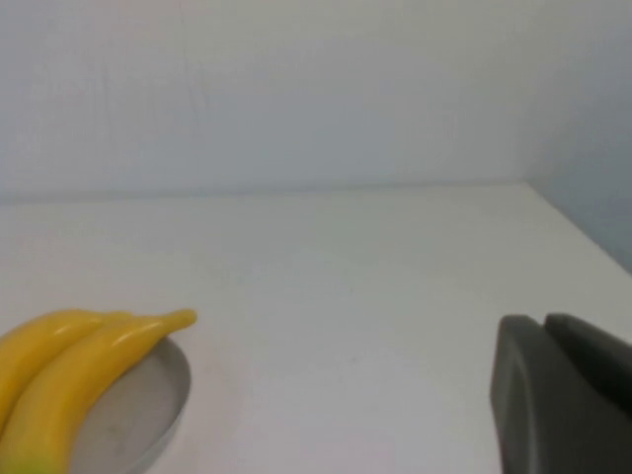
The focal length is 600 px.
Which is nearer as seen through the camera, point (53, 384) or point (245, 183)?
point (53, 384)

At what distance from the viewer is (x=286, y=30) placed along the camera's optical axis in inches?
26.41

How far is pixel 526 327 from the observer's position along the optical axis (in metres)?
0.108

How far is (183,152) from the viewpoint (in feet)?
2.409

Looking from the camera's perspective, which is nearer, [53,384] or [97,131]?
[53,384]

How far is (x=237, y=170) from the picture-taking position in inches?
29.82

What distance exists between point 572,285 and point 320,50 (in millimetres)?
372

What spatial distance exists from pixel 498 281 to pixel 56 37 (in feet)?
1.712

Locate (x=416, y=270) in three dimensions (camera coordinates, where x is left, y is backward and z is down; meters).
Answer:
(-0.100, -0.589, 0.020)

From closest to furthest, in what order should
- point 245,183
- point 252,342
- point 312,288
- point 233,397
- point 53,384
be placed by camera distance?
point 53,384 → point 233,397 → point 252,342 → point 312,288 → point 245,183

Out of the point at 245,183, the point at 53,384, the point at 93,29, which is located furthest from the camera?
the point at 245,183

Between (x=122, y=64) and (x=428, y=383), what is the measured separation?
0.483 metres

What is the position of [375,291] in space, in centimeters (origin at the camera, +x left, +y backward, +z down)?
(-5.7, -55.1, 3.9)

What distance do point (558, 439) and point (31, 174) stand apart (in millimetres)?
760

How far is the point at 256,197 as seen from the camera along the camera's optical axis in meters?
0.781

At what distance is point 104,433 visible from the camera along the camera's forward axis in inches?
15.24

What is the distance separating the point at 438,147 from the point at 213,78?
29.6 centimetres

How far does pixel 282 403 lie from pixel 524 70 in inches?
20.96

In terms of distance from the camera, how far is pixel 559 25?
70.8 cm

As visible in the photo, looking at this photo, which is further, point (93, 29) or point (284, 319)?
point (93, 29)

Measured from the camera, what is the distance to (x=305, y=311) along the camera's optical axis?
0.520m

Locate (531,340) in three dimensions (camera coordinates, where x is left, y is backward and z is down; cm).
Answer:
(-3.7, -10.2, 1.5)

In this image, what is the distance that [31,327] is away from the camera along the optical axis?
413 mm
